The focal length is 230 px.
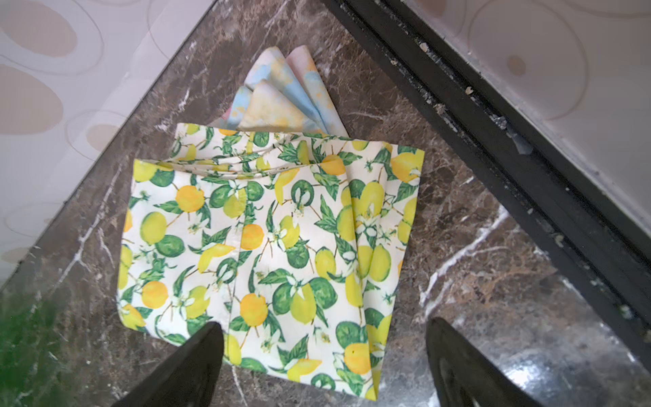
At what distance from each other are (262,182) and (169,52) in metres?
0.300

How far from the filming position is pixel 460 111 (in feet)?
0.642

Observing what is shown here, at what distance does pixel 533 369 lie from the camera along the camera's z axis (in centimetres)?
15.1

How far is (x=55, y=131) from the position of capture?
345mm

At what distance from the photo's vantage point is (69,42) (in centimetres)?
28.1

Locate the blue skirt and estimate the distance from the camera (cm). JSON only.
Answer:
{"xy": [281, 88], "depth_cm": 21.0}

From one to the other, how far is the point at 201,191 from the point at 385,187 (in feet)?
0.528

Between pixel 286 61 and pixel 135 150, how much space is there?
272 millimetres

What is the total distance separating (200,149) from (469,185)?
0.243m

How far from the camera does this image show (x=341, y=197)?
6.61 inches

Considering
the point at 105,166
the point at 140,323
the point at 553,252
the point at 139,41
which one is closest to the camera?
the point at 553,252

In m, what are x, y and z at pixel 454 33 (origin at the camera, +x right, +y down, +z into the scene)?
(0.123, -0.151, 0.218)

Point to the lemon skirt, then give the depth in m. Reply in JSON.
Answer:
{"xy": [268, 247], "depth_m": 0.188}

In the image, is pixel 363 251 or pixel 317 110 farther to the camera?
pixel 317 110

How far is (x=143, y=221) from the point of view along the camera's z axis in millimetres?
191

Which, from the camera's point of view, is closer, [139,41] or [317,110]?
[317,110]

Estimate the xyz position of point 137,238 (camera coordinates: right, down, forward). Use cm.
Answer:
(-15.7, 2.8, 19.0)

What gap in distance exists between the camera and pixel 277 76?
20.9 cm

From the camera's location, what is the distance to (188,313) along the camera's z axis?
0.181 meters
